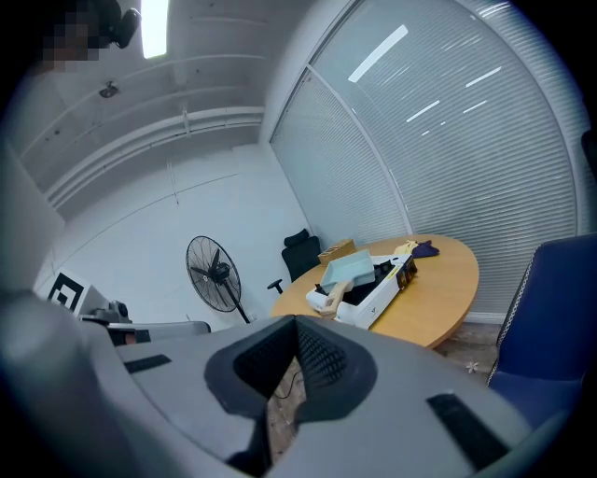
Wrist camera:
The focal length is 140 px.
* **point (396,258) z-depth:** 16.9 in
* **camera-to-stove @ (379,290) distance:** 12.7 in
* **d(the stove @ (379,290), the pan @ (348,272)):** 5.6 in
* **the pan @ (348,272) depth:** 18.1 in
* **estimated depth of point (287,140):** 55.0 in
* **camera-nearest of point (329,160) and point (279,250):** point (329,160)
